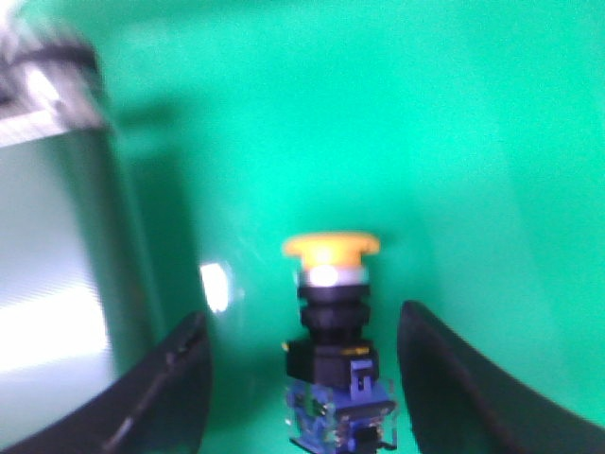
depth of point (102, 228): 0.139 m.
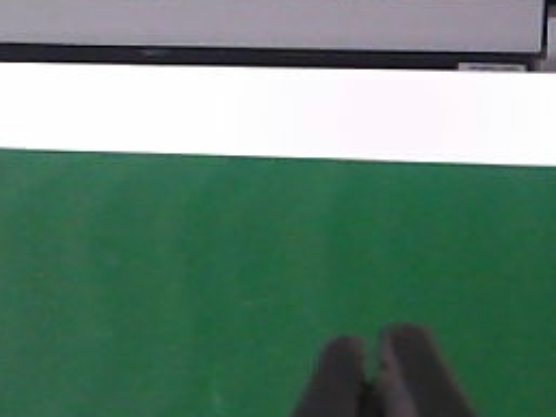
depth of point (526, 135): 0.542 m.
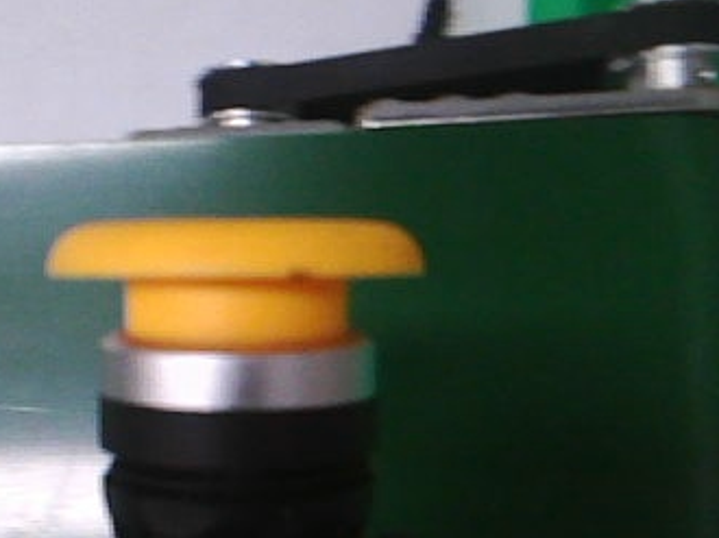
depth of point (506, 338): 0.227 m.
